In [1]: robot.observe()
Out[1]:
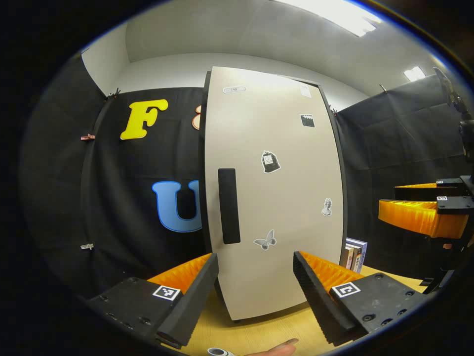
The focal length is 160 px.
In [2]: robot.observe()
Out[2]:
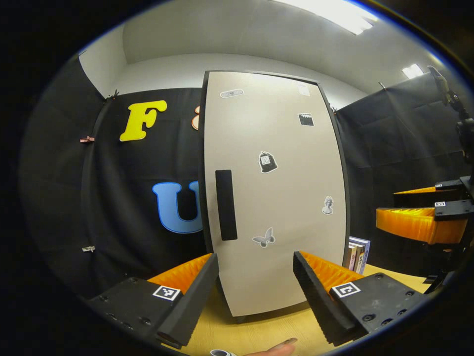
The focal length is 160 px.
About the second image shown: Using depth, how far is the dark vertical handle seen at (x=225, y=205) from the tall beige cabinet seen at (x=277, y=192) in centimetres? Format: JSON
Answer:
{"estimate_cm": 11.2}
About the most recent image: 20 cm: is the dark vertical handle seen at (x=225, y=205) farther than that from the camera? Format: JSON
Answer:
{"estimate": true}
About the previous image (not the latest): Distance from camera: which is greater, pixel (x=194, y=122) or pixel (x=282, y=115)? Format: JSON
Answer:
{"estimate": "pixel (x=194, y=122)"}
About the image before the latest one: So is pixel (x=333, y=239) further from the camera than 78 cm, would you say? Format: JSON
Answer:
{"estimate": false}
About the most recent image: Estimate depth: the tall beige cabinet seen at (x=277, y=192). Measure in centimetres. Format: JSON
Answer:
{"estimate_cm": 31.9}
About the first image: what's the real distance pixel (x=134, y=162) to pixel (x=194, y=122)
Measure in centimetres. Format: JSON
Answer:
{"estimate_cm": 44.5}
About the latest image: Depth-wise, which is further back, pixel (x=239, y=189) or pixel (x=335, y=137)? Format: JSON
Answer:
{"estimate": "pixel (x=335, y=137)"}
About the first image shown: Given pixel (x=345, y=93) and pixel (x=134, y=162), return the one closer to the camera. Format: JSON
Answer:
{"estimate": "pixel (x=134, y=162)"}
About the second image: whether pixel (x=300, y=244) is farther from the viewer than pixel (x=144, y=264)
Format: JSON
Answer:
{"estimate": false}
